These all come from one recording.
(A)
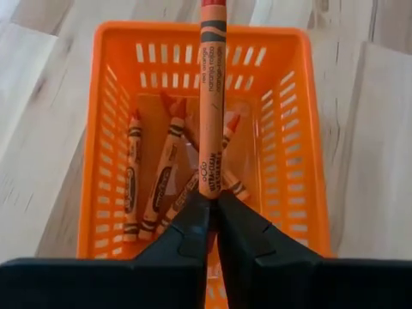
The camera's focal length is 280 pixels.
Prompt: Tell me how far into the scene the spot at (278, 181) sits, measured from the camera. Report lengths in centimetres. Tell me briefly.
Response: Estimated at 17.3 centimeters.

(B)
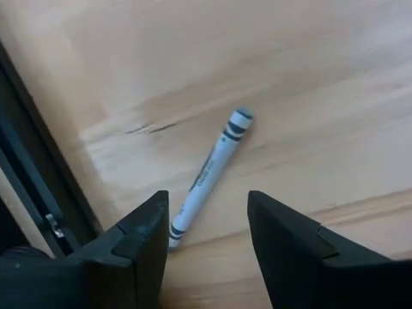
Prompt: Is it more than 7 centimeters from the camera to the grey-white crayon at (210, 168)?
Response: Yes.

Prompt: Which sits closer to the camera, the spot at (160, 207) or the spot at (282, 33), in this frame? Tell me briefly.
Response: Closer: the spot at (160, 207)

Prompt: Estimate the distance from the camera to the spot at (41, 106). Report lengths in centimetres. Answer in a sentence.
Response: The depth is 13.3 centimeters.

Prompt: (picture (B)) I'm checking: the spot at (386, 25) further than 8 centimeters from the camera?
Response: Yes.

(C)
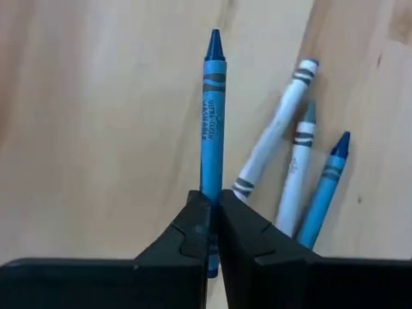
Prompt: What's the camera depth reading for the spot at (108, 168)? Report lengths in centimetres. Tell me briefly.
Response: Maybe 12.4 centimeters.

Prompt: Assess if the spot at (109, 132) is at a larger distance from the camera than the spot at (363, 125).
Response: No.

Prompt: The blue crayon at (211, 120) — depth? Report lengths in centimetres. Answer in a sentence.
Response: The depth is 10.0 centimeters.

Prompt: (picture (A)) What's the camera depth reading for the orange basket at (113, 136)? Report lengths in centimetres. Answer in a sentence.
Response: The camera is 14.9 centimeters from the orange basket at (113, 136).

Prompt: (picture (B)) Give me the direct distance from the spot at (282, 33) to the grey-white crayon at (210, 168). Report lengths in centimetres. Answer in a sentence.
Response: I get 6.3 centimeters.

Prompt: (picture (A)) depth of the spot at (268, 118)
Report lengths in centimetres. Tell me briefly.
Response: 18.8 centimeters.

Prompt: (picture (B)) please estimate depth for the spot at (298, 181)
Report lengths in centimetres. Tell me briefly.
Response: About 12.8 centimeters from the camera.

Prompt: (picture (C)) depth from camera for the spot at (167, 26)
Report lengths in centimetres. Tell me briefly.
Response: Around 12.9 centimeters.

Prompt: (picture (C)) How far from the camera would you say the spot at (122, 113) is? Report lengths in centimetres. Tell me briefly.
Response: 12.5 centimeters, roughly.

